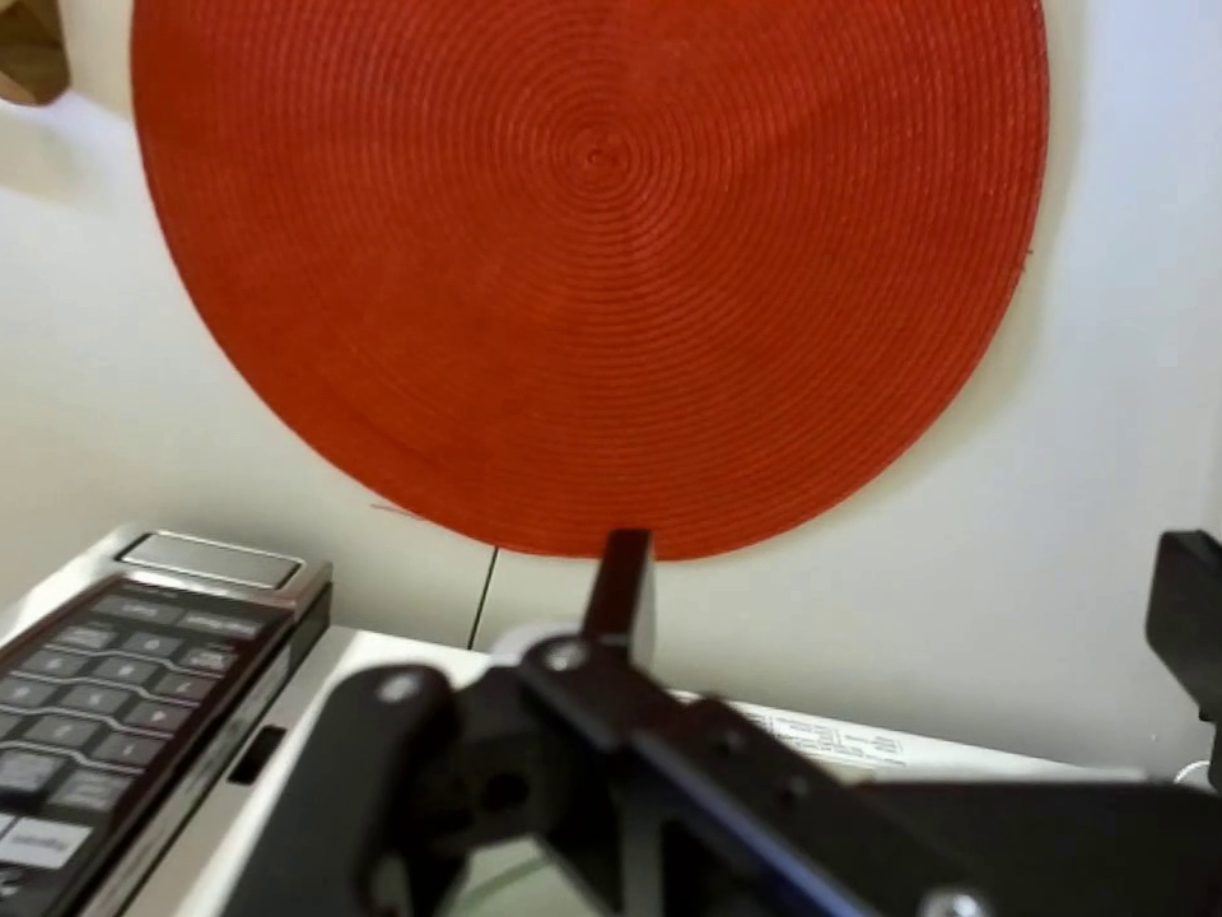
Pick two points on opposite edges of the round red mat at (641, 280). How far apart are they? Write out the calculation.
Real span: about 36.2 cm
Endpoints: (182, 280), (1018, 280)
Span in pixels = 1018 - 182 = 836 px
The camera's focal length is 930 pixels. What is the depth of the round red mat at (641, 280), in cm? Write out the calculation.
Depth = focal length * real span / span in pixels = 930 * 36.2 / 836 = 40.3 cm
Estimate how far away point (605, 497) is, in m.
0.437
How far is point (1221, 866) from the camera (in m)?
0.078
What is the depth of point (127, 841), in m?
0.269
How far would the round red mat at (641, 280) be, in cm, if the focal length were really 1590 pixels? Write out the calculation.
Depth = focal length * real span / span in pixels = 1590 * 36.2 / 836 = 68.8 cm
